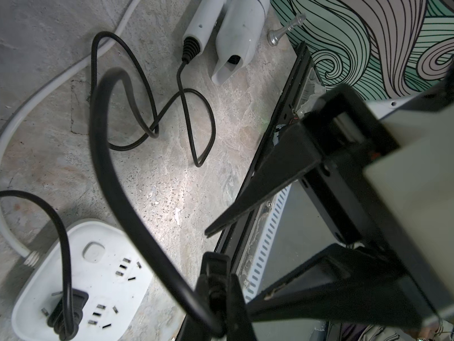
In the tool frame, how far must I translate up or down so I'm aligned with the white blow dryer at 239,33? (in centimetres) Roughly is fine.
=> 13 centimetres up.
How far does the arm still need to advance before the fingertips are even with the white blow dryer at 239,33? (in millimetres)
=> 266 millimetres.
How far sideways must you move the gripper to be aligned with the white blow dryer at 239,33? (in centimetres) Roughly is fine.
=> 3 centimetres right.
